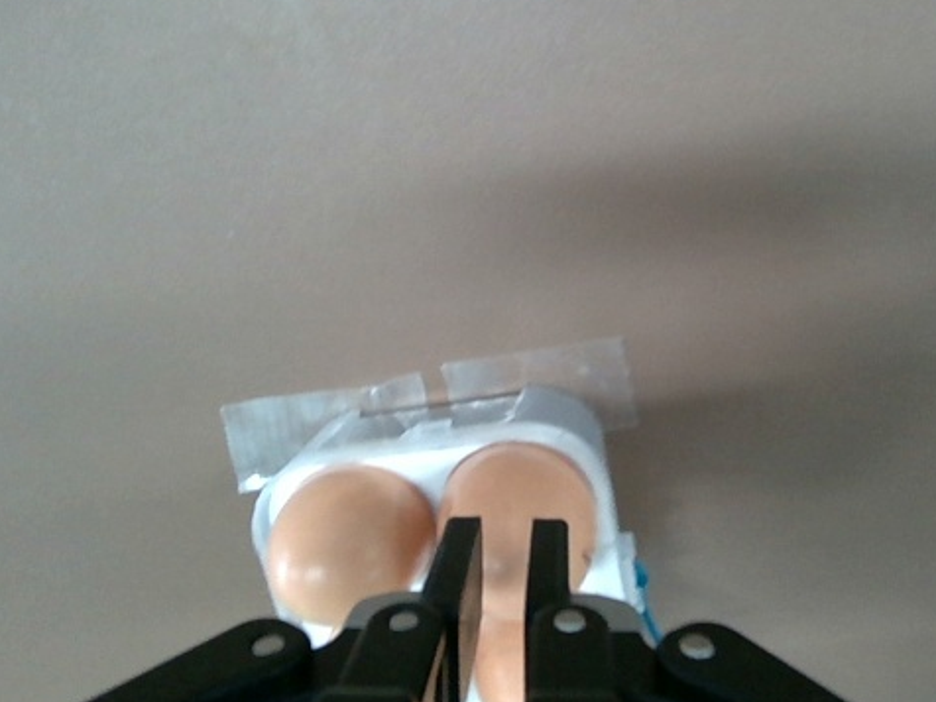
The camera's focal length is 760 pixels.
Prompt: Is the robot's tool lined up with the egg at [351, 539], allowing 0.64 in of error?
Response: No

